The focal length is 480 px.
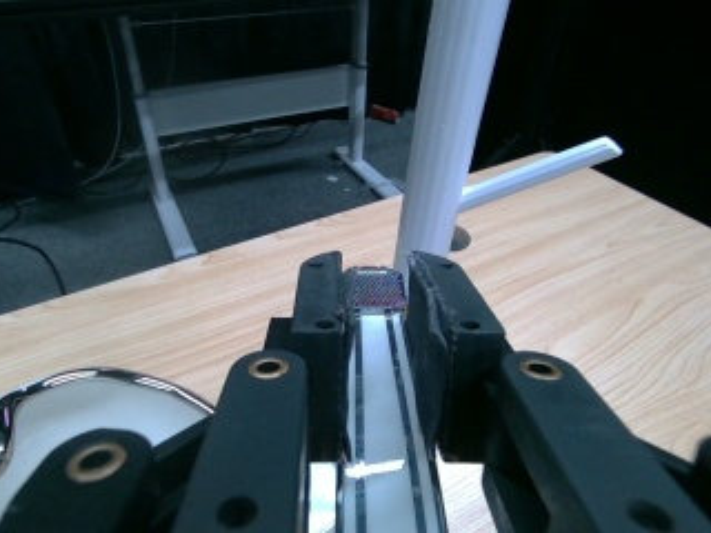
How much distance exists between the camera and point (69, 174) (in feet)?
4.489

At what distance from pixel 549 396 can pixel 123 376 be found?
195mm

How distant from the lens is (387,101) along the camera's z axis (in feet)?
7.358

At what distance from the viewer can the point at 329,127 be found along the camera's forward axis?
7.013 ft

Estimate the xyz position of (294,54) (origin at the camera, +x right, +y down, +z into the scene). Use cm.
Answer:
(-21.5, -74.5, 167.2)

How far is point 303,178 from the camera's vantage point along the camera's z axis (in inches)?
70.61

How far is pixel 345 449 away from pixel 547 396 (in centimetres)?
3.1

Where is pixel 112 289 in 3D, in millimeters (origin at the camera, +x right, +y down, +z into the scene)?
(-204, 20, 390)

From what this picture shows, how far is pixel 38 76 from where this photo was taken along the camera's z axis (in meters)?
1.187

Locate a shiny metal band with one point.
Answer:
(376, 367)

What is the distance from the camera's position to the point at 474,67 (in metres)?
0.135

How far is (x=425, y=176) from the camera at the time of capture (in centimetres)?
15.4

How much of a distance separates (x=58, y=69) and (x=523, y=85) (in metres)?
1.450

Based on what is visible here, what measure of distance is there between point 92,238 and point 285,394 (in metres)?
1.608

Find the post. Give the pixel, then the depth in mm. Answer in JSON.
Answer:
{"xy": [447, 123], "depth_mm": 143}

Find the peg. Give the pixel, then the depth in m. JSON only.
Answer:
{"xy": [541, 167], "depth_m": 0.152}

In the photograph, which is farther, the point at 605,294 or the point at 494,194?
the point at 605,294

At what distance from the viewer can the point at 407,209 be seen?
166 millimetres

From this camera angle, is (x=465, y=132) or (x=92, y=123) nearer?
(x=465, y=132)

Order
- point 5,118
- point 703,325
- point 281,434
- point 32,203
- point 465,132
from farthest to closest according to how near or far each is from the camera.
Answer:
point 32,203 → point 5,118 → point 703,325 → point 465,132 → point 281,434
